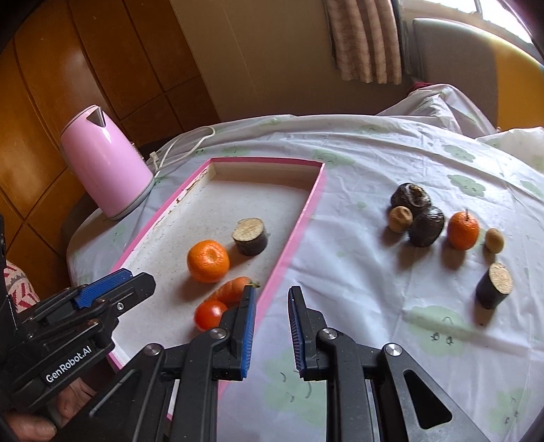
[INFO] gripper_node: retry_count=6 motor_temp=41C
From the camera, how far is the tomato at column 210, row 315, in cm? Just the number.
15.1
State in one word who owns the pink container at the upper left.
Unknown
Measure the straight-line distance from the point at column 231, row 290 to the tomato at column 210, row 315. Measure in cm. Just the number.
2.8
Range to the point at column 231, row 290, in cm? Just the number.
17.0
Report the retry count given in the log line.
6 retries
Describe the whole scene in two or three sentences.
A table with a pale patterned cloth holds a white tray with a pink rim, with a few round orange, red and dark items inside it. More small round items in dark, brown and orange colours are spread on the cloth to the right, and a pink kettle-like container stands at the upper left. Black gripper parts with blue details reach in from the left and bottom edges.
